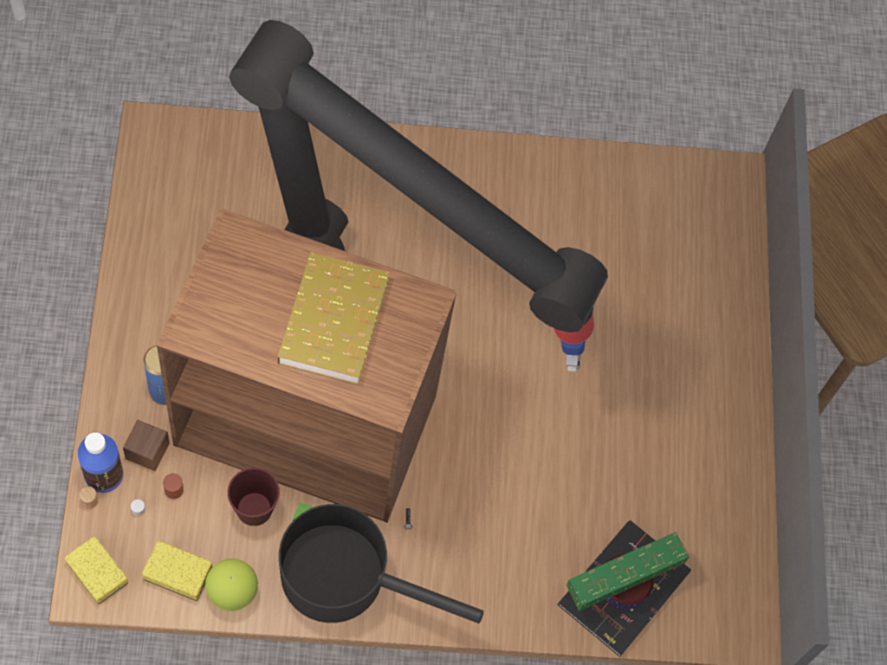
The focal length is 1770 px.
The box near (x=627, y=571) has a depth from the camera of 281 centimetres.
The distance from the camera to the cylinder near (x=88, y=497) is 284 centimetres.
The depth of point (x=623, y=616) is 285 centimetres.
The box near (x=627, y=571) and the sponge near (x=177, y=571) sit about 71 centimetres from each other.
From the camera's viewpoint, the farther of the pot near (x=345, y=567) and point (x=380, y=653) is point (x=380, y=653).
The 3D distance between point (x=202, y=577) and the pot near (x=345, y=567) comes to 23 centimetres.
